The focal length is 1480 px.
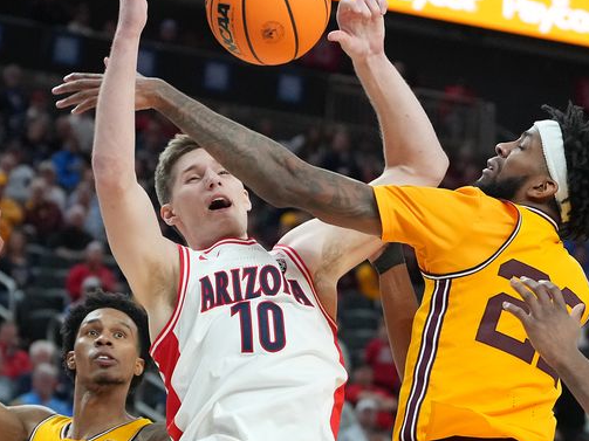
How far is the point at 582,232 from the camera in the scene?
4.82 meters

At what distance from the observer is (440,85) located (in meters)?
25.7

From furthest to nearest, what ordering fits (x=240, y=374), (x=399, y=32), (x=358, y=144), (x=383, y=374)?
(x=399, y=32)
(x=358, y=144)
(x=383, y=374)
(x=240, y=374)

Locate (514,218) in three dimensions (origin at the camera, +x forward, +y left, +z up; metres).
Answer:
(4.54, -0.68, 0.01)

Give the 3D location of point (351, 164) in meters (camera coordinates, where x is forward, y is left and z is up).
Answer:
(19.44, -0.75, 0.74)

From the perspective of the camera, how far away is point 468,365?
174 inches

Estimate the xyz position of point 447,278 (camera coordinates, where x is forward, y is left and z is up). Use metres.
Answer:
(4.50, -0.47, -0.18)

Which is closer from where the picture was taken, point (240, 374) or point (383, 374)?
point (240, 374)

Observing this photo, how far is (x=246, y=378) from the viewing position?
4.22m

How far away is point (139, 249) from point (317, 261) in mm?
572

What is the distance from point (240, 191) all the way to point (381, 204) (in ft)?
2.09

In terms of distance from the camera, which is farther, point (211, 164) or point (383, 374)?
point (383, 374)

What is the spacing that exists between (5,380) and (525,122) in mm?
15745

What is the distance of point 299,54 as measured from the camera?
4.92 m

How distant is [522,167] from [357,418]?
8.44 m

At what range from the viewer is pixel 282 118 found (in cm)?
2185

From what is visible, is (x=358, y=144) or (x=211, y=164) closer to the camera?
(x=211, y=164)

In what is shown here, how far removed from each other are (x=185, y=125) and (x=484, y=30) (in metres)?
14.4

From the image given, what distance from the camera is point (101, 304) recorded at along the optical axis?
245 inches

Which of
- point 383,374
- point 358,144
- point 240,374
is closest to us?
point 240,374

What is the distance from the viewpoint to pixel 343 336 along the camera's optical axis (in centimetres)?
1557

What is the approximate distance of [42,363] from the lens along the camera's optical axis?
11930 millimetres

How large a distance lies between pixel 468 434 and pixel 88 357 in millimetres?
2031
